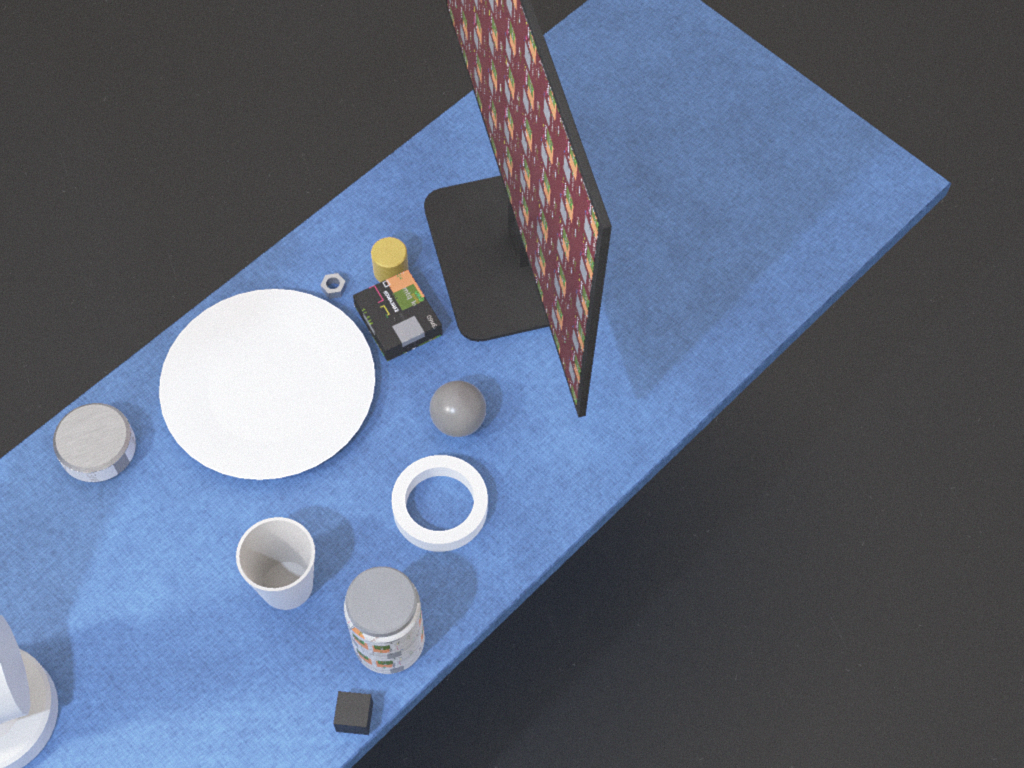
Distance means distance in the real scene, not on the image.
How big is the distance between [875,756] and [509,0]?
1.275 metres

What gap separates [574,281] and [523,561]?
0.359m

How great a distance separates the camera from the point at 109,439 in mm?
1596

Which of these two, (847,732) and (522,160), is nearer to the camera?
(522,160)

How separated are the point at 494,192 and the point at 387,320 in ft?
0.754

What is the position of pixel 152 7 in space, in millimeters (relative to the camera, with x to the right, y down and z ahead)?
(-676, -708, 2723)

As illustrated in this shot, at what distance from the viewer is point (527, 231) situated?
156.2 centimetres

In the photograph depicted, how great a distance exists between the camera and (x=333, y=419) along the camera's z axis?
163.9cm

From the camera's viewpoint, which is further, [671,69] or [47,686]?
[671,69]

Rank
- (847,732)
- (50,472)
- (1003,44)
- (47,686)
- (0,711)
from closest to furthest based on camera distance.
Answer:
1. (0,711)
2. (47,686)
3. (50,472)
4. (847,732)
5. (1003,44)

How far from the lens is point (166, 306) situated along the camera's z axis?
2.425 metres

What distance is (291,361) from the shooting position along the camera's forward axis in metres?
1.679

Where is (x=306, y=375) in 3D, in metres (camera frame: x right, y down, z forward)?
(-0.237, -0.010, 1.671)

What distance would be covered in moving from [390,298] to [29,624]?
53.6 cm

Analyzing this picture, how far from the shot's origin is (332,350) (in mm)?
1681

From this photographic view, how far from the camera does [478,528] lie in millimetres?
1578

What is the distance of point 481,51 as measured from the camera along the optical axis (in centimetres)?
159.0
